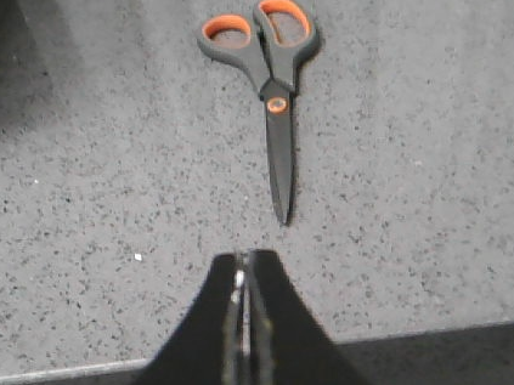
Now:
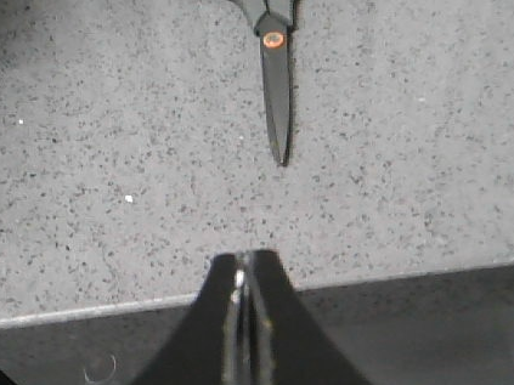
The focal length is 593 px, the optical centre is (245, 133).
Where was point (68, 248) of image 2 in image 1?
[79, 305]
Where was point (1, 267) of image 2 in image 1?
[15, 324]
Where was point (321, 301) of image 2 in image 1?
hidden
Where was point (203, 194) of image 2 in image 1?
[209, 253]
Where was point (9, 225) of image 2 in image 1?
[22, 282]
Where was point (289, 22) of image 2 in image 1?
[292, 88]
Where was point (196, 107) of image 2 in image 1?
[203, 168]
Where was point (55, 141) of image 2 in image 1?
[68, 200]
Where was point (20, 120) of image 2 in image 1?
[35, 180]
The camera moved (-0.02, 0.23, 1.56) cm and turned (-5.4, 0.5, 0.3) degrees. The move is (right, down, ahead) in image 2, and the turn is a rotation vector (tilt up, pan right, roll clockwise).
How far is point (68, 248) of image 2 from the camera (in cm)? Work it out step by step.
Same point in image 1: (79, 305)
Lens distortion: small
Corrected for the turn = (79, 305) rotated by (5.4, -0.5, -0.3) degrees = (78, 247)
Shift in x = 78 - 68 = 10 px
Pixels from centre = 78 - 245 = -167 px
Depth = (focal length * move right - pixels from centre * move ahead) / shift = (593 * (-0.02) - (-167) * 1.56) / 10 = (-11.86 - (-260.52)) / 10 = 248.66 / 10 = 24.9 cm
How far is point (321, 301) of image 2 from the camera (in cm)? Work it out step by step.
Same point in image 1: hidden, so can't triangulate
Depth ≈ 23.5 cm
